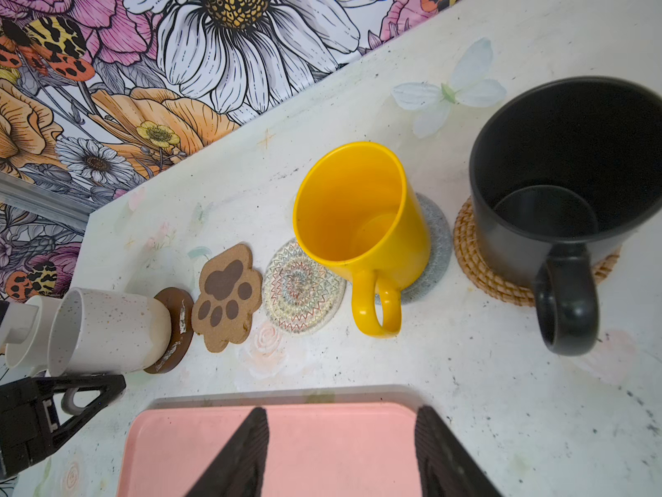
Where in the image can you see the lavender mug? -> I'd need a view that shows the lavender mug, and this one doesn't.
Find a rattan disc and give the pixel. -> (484, 276)
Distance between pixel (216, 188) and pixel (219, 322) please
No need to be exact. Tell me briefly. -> Pixel (216, 188) and pixel (219, 322) sit about 0.21 metres from each other.
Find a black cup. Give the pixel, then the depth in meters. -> (574, 172), 0.18 metres
